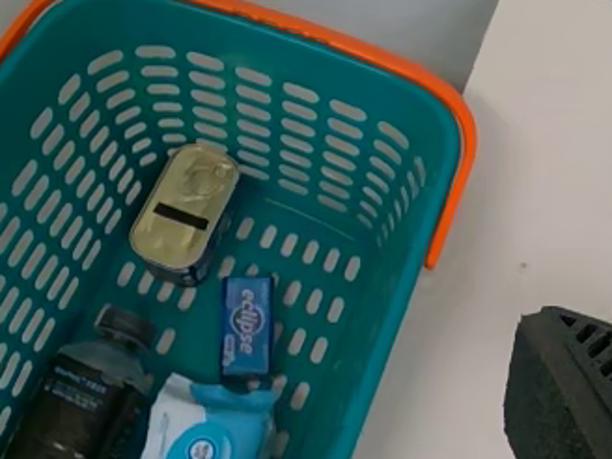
From this photo, how wide is the small blue rectangular box seen at [245, 325], in inches? -> 1.4 inches
Please tell me how long the small blue rectangular box seen at [245, 325] is. Report lengths in inches. -> 3.1 inches
Find the depth of the coffee bottle seen at [64, 446]. Report lengths in inches. -> 18.0 inches
closest to cam between the teal basket seen at [362, 390] and the small blue rectangular box seen at [245, 325]? -> the teal basket
